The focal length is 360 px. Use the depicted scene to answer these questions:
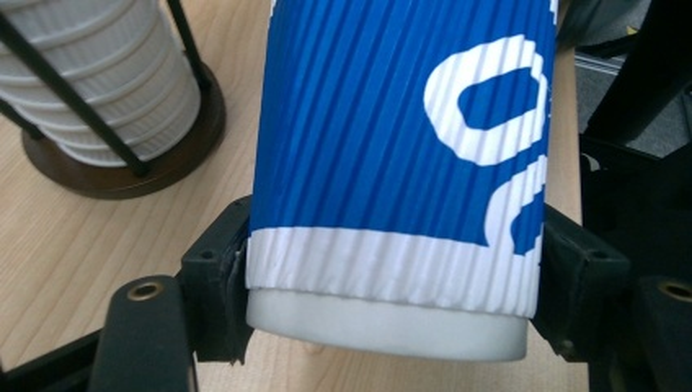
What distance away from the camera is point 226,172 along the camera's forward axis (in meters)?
0.200

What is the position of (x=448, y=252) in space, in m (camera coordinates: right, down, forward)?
(0.015, 0.008, 0.053)

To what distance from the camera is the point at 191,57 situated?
7.44 inches

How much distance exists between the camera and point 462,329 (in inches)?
2.18

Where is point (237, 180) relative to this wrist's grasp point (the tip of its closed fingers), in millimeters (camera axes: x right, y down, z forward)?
(-71, -16, 84)

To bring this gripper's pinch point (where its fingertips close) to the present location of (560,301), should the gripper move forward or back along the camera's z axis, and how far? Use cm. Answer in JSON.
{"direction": "back", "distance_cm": 4.7}

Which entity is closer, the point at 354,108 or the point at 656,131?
the point at 354,108

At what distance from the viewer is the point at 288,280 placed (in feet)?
0.187

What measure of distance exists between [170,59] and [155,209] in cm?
7.7

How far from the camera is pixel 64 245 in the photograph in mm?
176

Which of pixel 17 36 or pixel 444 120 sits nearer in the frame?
pixel 444 120

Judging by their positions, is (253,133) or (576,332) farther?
(253,133)

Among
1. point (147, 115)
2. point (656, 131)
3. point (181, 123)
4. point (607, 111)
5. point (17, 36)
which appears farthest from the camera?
point (656, 131)

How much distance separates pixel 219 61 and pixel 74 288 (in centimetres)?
15.8

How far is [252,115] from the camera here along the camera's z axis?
8.60 inches

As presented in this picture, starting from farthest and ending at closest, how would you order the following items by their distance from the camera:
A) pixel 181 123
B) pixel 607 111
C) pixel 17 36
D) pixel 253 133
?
pixel 607 111, pixel 253 133, pixel 181 123, pixel 17 36

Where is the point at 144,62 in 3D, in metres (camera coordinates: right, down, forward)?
(-0.087, -0.057, 0.151)

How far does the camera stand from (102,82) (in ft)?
0.461

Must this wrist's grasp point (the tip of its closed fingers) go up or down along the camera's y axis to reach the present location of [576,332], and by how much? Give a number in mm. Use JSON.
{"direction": "down", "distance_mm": 17}

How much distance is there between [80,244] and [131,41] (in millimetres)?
105

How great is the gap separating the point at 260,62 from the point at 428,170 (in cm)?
21.5

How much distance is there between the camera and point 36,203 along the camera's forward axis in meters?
0.185

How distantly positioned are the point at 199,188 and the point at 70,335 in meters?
0.088

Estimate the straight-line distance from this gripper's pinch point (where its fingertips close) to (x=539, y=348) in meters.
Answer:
0.117

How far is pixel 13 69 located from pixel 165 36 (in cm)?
5.7

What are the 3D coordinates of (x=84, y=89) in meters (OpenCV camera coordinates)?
(-0.103, -0.042, 0.138)

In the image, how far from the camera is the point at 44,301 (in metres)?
0.164
